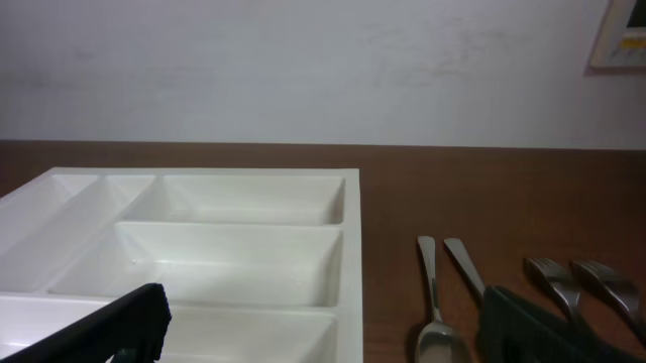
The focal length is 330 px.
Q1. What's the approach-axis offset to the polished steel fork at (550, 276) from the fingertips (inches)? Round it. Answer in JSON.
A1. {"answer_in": 7}

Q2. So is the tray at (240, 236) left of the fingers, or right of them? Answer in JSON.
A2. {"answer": "left"}

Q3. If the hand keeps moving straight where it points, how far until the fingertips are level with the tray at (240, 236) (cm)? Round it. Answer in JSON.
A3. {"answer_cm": 21}

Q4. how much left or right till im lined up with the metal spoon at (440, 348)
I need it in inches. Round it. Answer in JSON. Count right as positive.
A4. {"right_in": 4}

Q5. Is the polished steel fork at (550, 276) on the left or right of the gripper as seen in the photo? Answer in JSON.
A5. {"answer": "right"}

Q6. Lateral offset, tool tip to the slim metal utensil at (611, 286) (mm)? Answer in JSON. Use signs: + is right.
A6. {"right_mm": 261}

